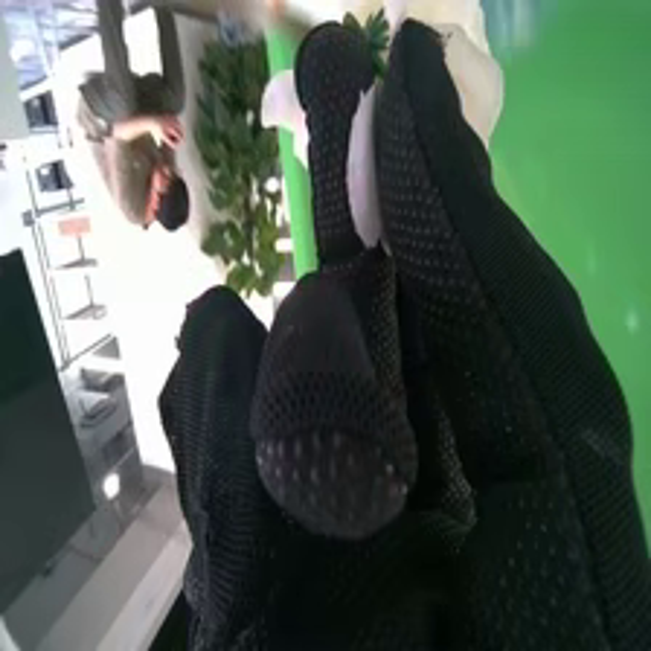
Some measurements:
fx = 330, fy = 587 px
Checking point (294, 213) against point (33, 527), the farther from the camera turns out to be point (294, 213).
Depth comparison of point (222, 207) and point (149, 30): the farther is point (222, 207).
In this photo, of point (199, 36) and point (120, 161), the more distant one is point (199, 36).
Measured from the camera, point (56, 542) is 0.68 m away.
